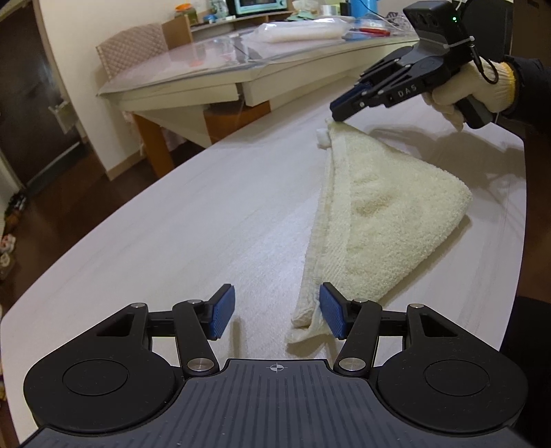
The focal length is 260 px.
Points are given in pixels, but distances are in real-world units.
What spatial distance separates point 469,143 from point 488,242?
187 mm

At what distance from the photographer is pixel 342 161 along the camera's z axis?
0.247 meters

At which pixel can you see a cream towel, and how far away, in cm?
[378,220], 18.8 cm

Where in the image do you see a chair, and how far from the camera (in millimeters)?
(132,48), 1049 millimeters

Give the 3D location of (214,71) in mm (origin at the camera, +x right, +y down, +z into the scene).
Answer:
(-87, -222, 310)

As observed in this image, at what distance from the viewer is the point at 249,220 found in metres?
0.233

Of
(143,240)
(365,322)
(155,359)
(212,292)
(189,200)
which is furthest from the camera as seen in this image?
(189,200)

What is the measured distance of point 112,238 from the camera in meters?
0.245

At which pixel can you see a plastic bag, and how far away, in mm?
(303, 31), 406 mm

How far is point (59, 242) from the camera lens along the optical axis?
3.983ft

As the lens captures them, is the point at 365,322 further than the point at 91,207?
No

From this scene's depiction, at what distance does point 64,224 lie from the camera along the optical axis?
4.329ft

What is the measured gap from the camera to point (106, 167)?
1.483m

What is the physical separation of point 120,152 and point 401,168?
180.7 centimetres

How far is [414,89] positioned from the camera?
7.93 inches

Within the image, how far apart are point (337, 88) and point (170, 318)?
0.484m

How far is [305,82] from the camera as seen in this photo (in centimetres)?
39.3

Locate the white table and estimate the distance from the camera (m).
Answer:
(172, 241), 0.229 m

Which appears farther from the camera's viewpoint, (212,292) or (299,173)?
(299,173)

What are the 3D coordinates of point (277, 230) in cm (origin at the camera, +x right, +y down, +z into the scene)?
(0.2, 0.2, 22.2)

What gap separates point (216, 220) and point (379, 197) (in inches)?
5.84
